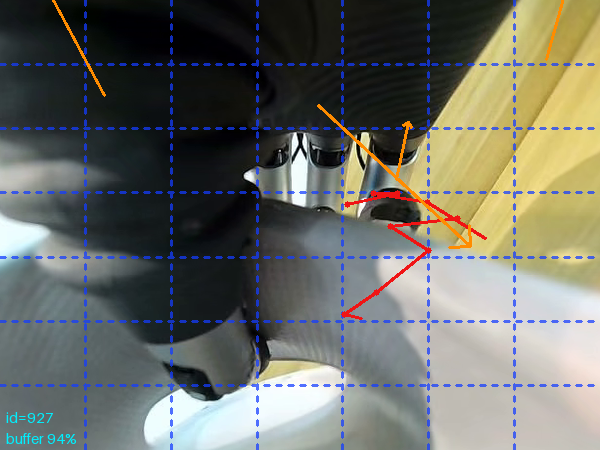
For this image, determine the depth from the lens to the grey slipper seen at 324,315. Roughly 2.9 inches
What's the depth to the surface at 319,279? Roughly 2.8 inches
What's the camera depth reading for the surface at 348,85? Roughly 2.5 inches
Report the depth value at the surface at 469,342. Roughly 2.4 inches
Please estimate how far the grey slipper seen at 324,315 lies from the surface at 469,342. Roughly 1.3 inches
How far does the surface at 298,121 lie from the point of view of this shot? Roughly 3.0 inches
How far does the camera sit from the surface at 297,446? Roughly 3.1 inches
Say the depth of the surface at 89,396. Roughly 2.7 inches
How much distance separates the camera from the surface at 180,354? Roughly 2.7 inches
